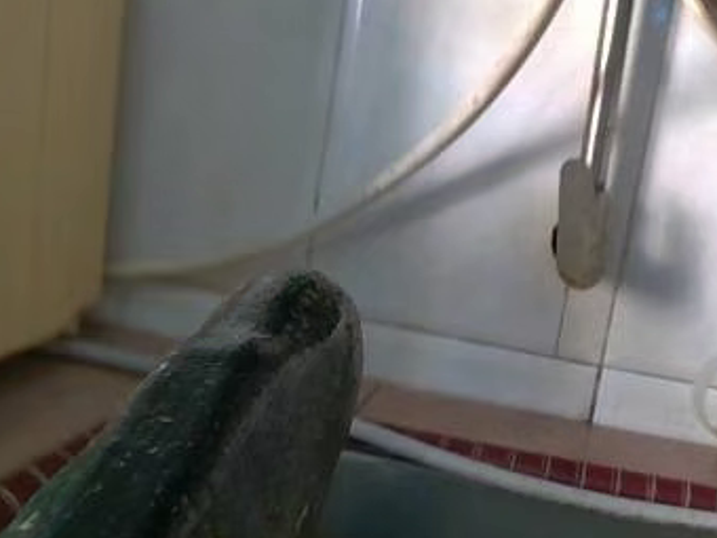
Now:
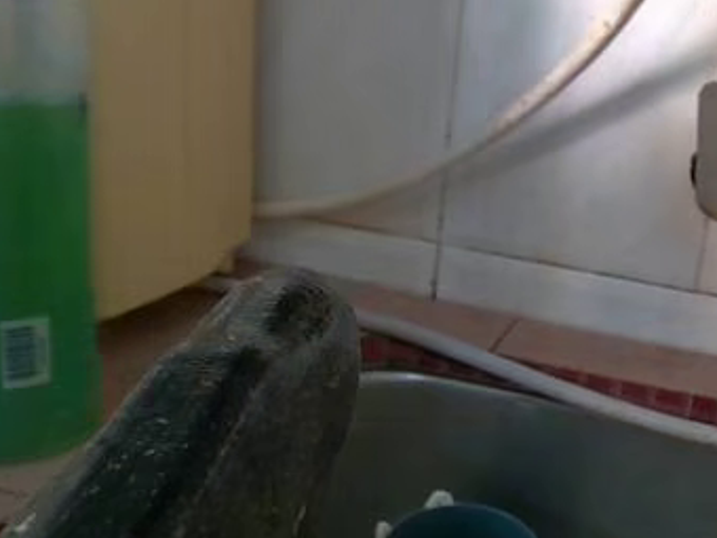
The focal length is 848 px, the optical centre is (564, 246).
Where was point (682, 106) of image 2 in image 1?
[544, 180]
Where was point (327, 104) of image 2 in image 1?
[190, 165]
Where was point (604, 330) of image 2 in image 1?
[466, 395]
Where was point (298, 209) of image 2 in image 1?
[153, 271]
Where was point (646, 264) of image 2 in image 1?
[508, 331]
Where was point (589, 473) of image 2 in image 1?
[449, 537]
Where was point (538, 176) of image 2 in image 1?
[404, 243]
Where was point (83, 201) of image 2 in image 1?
out of view
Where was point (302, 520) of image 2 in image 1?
on the gripper
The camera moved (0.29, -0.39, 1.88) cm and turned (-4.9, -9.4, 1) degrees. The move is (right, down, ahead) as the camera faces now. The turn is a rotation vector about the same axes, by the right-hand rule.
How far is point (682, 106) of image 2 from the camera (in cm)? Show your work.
In image 1: (544, 180)
Lens distortion: small
With the camera's turn undone = (544, 180) rotated by (4.9, 9.4, -1) degrees = (683, 104)
Parallax in y = 104 - 106 = -2 px, too small to triangulate
Depth ≈ 49.1 cm
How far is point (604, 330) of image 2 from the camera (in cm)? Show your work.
In image 1: (466, 395)
Lens distortion: small
With the camera's turn undone = (466, 395) rotated by (4.9, 9.4, -1) degrees = (608, 321)
Parallax in y = 321 - 330 = -9 px, too small to triangulate
Depth ≈ 52.9 cm
